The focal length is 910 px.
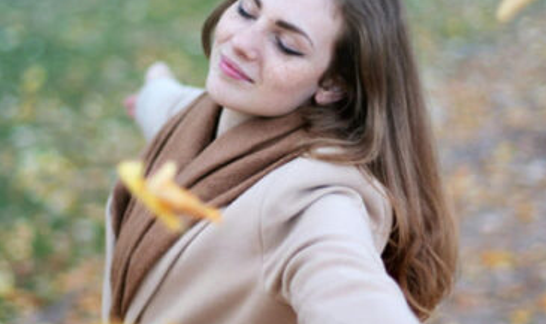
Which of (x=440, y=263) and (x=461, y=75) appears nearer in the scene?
(x=440, y=263)

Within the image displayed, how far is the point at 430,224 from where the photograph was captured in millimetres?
2014

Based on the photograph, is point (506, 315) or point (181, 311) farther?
point (506, 315)

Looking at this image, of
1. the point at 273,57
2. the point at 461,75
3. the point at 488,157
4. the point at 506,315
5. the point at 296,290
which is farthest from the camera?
the point at 461,75

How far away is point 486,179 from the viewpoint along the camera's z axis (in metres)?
6.15

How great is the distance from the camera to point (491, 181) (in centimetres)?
612

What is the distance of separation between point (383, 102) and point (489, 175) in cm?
450

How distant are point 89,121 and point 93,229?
1.31 metres

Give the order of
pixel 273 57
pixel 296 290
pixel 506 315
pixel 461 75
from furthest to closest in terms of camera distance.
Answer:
pixel 461 75 → pixel 506 315 → pixel 273 57 → pixel 296 290

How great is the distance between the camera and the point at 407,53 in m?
1.91

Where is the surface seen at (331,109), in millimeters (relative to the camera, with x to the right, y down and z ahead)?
(121, -109, 1886)

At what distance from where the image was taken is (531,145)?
6.52m

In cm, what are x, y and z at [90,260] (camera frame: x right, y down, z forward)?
(-103, 56, 509)

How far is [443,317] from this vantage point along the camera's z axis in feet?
15.8

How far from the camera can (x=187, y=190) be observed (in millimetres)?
1836

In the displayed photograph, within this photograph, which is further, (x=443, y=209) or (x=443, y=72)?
(x=443, y=72)

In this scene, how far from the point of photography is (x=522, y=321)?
4678 mm

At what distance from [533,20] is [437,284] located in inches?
285

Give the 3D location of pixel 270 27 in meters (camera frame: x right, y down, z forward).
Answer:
(-0.01, -0.27, 1.81)

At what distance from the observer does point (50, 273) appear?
491 cm

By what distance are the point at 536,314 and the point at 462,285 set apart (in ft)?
1.54

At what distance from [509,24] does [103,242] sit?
5.13 m

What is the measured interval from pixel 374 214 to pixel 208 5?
6892mm
